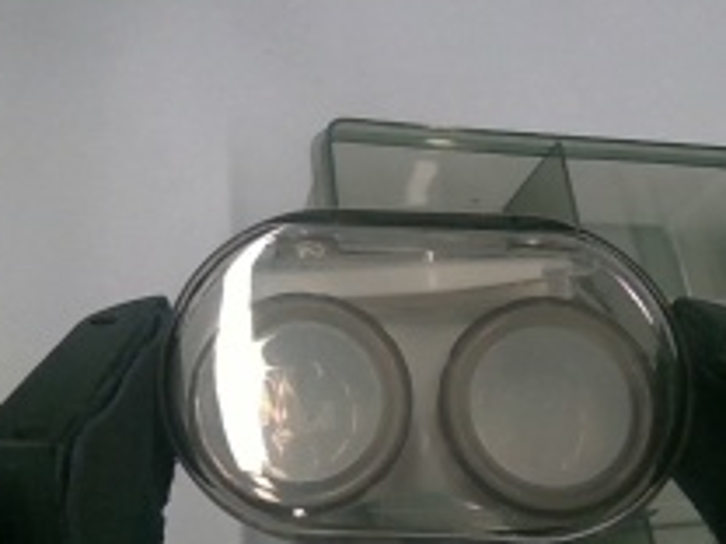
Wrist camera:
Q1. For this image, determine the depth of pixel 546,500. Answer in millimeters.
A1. The depth is 74 mm.

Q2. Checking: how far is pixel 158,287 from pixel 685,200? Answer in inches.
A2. 6.2 in or so.

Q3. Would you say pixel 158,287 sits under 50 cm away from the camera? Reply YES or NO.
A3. YES

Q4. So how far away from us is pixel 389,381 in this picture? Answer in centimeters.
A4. Its depth is about 7.7 cm.

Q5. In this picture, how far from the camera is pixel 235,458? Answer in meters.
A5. I'd say 0.076 m.

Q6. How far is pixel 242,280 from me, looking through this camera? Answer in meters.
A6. Its depth is about 0.083 m.

